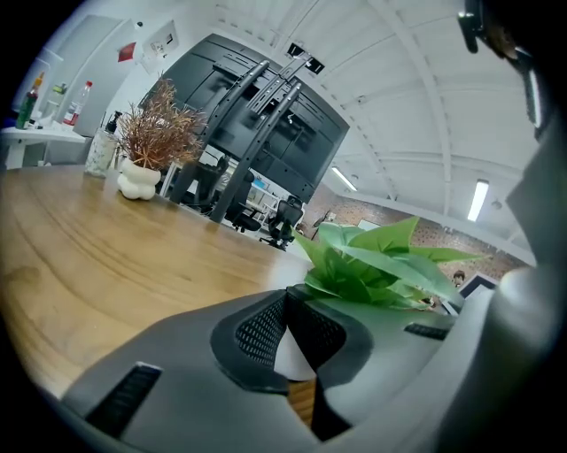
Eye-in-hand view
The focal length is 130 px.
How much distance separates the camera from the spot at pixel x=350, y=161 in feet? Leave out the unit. 11.2
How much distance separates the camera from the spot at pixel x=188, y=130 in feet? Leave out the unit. 0.7
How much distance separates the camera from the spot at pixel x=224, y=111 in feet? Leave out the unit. 1.4
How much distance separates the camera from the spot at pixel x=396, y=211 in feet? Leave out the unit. 11.2
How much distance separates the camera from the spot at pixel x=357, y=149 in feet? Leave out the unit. 9.1
